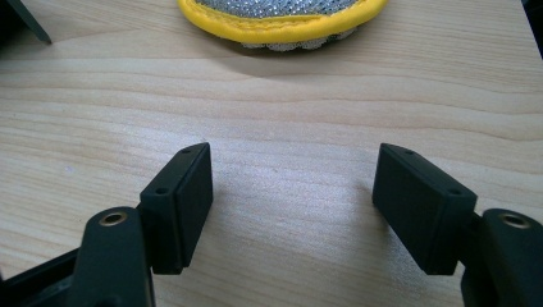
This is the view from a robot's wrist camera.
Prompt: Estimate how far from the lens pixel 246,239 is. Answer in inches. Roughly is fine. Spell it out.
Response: Four inches

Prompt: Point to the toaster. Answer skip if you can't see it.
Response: skip

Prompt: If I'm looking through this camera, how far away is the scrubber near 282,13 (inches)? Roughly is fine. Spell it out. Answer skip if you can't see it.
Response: Five inches

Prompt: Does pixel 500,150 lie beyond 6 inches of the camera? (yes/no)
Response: No

